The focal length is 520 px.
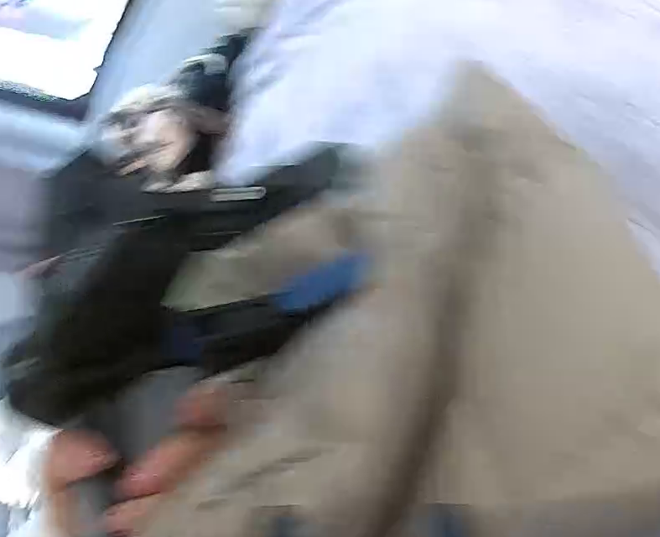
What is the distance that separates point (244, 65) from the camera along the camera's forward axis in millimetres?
1035

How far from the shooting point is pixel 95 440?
0.174 meters

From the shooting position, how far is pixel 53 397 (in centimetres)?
16.8

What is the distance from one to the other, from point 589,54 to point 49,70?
225.3 cm

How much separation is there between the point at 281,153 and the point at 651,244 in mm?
544

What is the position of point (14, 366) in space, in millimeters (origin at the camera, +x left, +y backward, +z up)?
(120, -167, -30)

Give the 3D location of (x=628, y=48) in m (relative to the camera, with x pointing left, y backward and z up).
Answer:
(-0.160, -0.238, 0.135)

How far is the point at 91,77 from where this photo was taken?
1964 millimetres

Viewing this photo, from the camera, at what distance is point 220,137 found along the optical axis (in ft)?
3.451

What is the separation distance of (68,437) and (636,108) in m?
0.299

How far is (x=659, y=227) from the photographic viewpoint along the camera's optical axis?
0.197 meters

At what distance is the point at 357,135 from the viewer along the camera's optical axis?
1.631 ft

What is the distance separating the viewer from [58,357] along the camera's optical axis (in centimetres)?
17.0

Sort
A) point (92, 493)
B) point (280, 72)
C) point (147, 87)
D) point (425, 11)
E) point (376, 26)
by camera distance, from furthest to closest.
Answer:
1. point (147, 87)
2. point (280, 72)
3. point (376, 26)
4. point (425, 11)
5. point (92, 493)

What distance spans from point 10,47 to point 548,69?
2.267 meters

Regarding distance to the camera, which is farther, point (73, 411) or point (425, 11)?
point (425, 11)

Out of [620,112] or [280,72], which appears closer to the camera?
[620,112]

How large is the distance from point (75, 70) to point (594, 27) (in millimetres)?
2198

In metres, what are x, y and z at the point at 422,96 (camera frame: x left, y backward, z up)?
(-0.074, -0.415, 0.148)

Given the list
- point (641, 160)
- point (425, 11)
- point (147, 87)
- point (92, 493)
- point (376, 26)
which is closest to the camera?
point (92, 493)

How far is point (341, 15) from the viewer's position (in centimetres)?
67.3

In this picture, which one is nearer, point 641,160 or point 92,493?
point 92,493

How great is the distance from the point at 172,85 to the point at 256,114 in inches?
14.97
